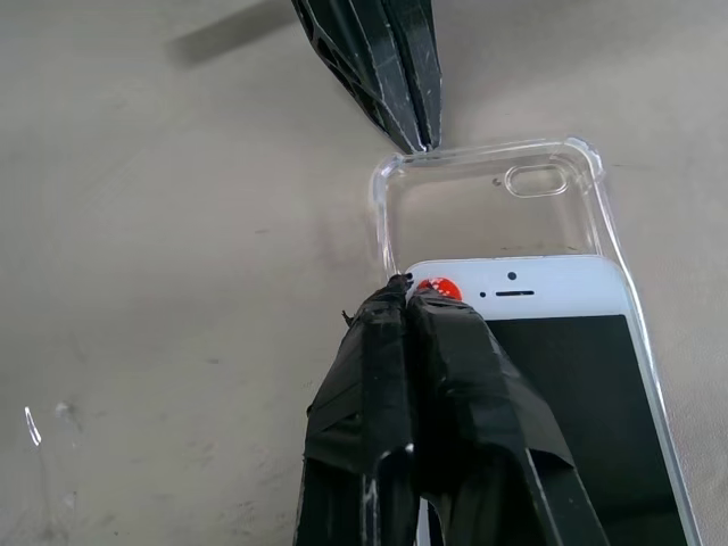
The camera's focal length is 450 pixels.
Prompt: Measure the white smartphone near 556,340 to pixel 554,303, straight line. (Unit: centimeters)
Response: approximately 0.8 cm

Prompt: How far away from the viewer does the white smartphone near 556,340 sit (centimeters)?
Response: approximately 9.6 cm

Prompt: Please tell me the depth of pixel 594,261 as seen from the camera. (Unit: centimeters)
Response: approximately 10.1 cm

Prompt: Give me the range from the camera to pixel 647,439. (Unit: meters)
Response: approximately 0.090 m

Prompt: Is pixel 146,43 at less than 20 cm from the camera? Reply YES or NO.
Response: YES

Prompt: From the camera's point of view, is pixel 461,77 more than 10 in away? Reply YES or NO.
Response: NO

